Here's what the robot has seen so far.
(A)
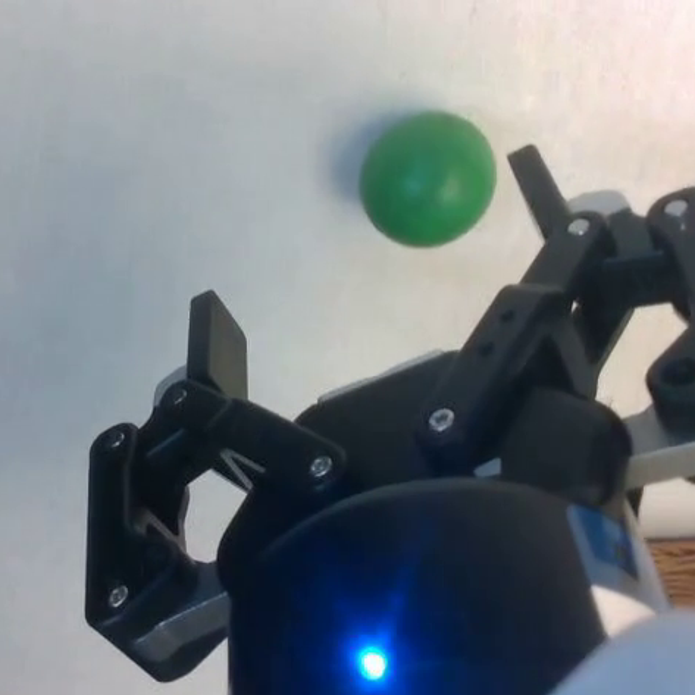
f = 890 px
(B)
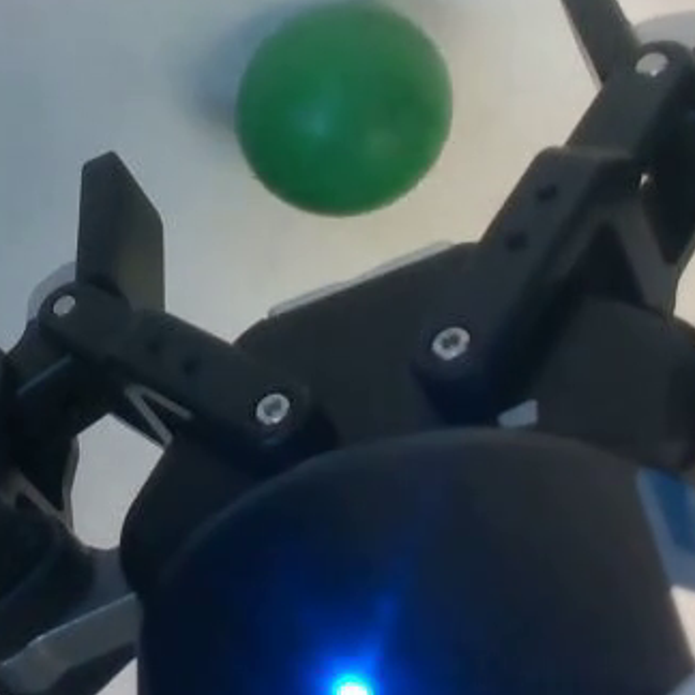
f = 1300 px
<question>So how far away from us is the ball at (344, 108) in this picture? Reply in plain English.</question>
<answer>It's about 24.7 cm away.</answer>
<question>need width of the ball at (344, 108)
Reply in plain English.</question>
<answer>roughly 4.4 cm</answer>
